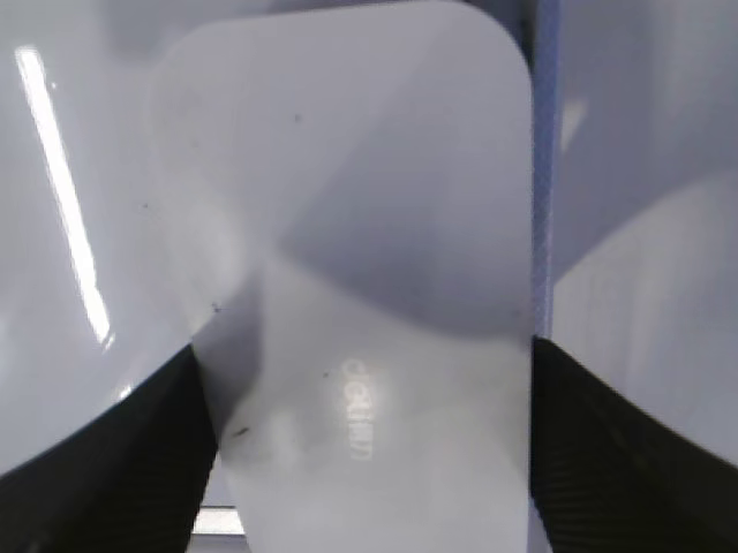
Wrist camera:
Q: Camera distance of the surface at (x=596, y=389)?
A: approximately 0.093 meters
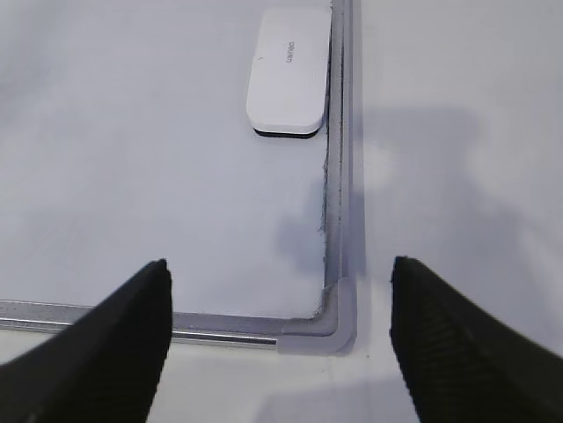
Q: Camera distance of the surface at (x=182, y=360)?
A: approximately 0.281 meters
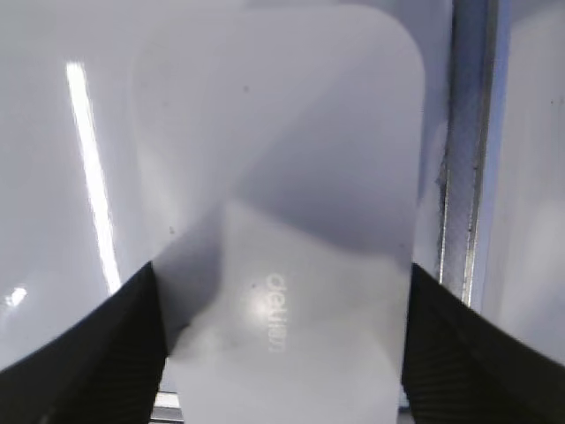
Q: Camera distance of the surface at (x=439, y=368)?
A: approximately 0.085 meters
